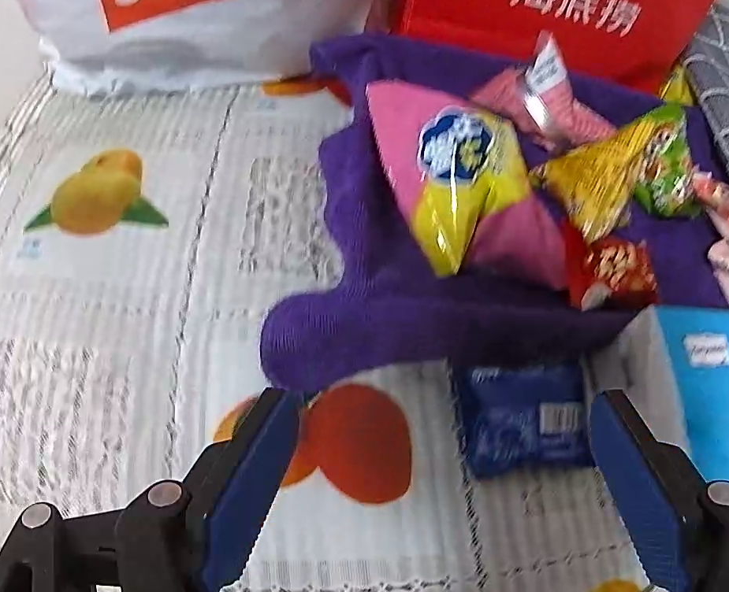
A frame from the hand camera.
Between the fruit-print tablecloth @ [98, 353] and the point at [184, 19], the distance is seven inches.
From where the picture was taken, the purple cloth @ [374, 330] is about seven inches away.
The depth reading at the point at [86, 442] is seven inches.
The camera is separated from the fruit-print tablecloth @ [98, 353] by eight inches.
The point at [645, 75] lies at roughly twelve inches from the camera.
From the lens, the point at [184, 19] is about nine inches away.
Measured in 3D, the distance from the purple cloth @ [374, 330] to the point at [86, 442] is five inches.
